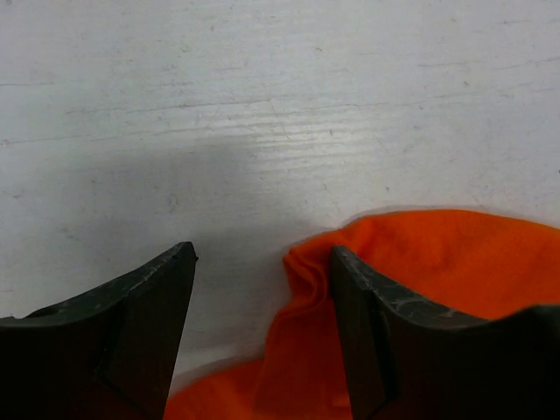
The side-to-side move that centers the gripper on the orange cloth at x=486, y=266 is 10.5 cm to the right.
